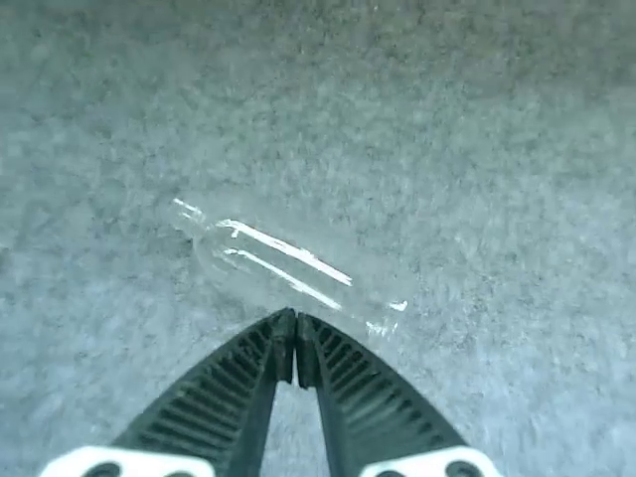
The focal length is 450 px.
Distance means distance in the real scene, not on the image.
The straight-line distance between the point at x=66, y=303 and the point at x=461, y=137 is 21.5 centimeters.
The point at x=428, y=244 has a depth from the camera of 22.6 centimeters.
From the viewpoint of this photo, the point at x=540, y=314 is 21.9 centimeters away.
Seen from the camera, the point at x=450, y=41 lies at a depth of 25.9 centimeters.
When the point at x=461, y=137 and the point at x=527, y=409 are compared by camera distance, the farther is the point at x=461, y=137.
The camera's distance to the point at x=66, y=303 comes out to 21.1 centimeters.
